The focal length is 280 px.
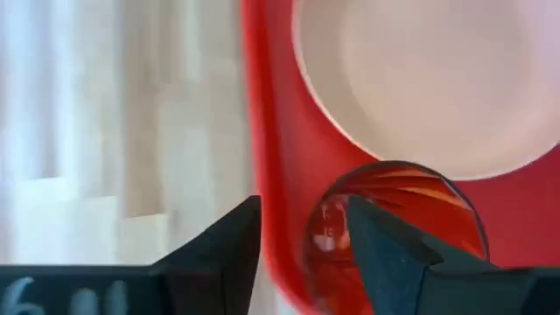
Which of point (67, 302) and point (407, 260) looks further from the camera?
point (407, 260)

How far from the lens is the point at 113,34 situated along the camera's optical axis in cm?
26.5

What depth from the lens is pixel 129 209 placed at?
246mm

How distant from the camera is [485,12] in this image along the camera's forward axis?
0.845 ft

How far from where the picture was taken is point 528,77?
249mm

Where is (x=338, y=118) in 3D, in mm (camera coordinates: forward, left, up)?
(248, -49, 36)

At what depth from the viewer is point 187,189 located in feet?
0.817

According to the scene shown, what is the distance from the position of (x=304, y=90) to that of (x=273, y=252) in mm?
142

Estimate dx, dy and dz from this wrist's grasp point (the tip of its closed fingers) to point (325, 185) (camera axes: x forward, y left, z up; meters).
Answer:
(0.139, -0.028, -0.003)

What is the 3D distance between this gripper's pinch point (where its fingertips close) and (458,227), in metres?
0.086

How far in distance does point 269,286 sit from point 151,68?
223mm

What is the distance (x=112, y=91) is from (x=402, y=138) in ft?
0.874

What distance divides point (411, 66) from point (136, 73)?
25.5 centimetres

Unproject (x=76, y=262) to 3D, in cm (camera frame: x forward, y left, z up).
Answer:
(24.1, 17.6, -8.8)

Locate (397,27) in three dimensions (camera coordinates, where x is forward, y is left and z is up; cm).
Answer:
(26.5, -10.9, 12.5)

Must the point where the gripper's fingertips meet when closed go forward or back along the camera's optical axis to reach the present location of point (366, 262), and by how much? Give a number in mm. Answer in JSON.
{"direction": "back", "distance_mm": 22}

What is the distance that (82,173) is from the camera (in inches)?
9.82

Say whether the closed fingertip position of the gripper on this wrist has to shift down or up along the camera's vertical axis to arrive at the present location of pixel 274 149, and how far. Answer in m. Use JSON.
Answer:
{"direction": "up", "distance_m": 0.028}

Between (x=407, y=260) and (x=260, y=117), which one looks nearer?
(x=407, y=260)

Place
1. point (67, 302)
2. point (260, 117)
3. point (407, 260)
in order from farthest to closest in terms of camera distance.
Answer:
point (260, 117)
point (407, 260)
point (67, 302)

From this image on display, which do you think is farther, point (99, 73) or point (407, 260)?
point (99, 73)

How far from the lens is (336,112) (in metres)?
0.251

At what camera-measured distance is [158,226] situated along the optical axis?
24.5 centimetres

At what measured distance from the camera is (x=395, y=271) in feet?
0.233

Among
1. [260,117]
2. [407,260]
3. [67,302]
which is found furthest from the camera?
[260,117]

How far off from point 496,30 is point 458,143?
0.113m

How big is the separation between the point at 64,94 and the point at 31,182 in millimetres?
83
